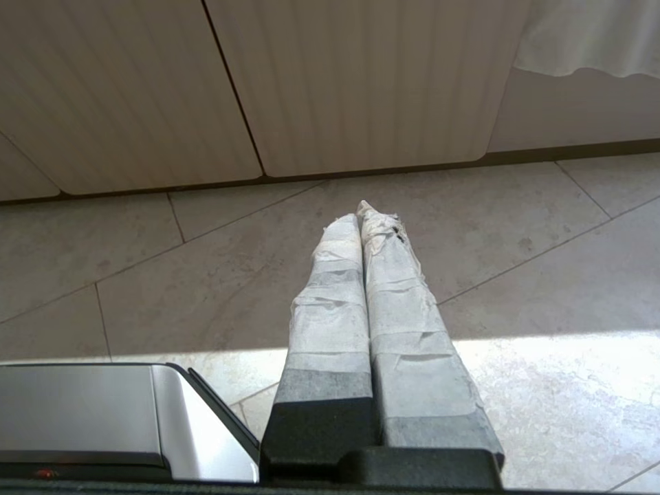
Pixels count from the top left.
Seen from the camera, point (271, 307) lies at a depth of 78.8 centimetres.
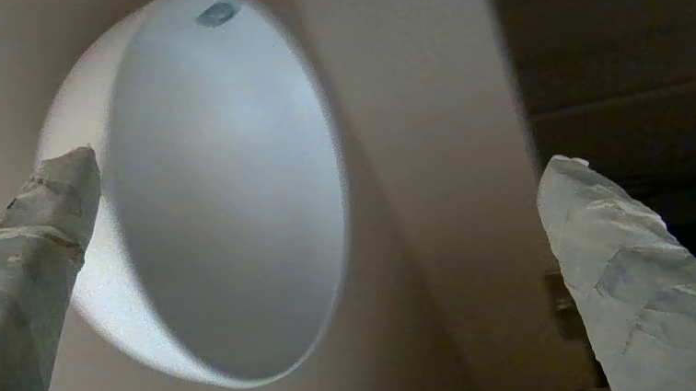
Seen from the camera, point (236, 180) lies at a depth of 22.4 centimetres.
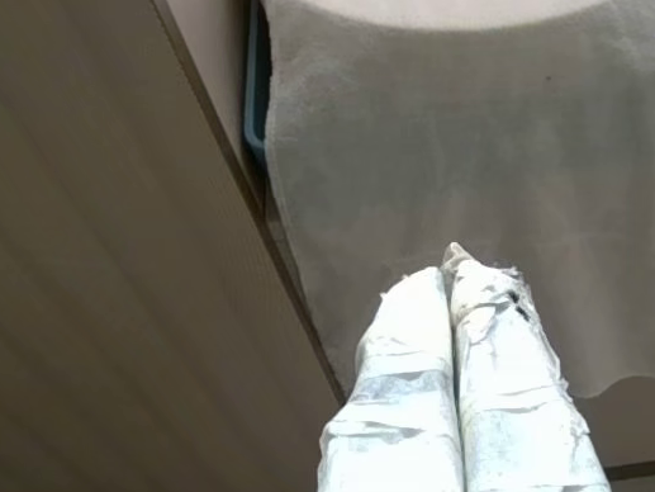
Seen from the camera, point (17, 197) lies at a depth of 39.9 centimetres.
